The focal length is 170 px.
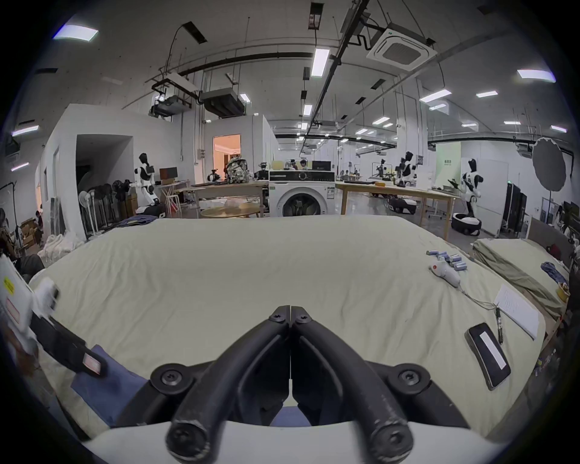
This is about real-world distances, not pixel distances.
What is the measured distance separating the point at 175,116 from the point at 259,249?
7167 millimetres

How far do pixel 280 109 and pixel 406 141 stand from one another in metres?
6.009

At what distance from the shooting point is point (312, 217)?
3.352ft

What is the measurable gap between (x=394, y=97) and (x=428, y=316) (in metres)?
8.470

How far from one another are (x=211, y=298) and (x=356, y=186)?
1502 mm

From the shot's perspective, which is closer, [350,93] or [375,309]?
[375,309]

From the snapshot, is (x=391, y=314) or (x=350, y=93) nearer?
(x=391, y=314)

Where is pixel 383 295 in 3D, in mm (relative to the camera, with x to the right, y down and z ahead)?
(226, 153, 356)

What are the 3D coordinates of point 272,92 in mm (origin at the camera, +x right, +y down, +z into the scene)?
(-848, -6948, 6703)

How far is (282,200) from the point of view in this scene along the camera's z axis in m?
1.508

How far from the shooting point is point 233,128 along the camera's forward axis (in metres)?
5.520

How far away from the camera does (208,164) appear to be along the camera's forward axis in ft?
19.356

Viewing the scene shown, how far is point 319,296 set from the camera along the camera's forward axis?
1.226 feet

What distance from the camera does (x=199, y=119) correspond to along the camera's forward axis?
4908 mm

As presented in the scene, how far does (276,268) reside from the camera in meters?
0.490

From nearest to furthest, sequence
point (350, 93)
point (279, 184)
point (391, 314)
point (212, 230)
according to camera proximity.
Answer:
point (391, 314) < point (212, 230) < point (279, 184) < point (350, 93)

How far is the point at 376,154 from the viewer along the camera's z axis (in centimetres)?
681.0

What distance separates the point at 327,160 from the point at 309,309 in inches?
324.03

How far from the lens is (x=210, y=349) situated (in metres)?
0.235

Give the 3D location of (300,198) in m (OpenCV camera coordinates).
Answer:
(0.092, -0.304, 1.541)

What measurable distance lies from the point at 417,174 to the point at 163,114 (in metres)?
7.235

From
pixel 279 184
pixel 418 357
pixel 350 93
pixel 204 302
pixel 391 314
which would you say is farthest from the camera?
pixel 350 93
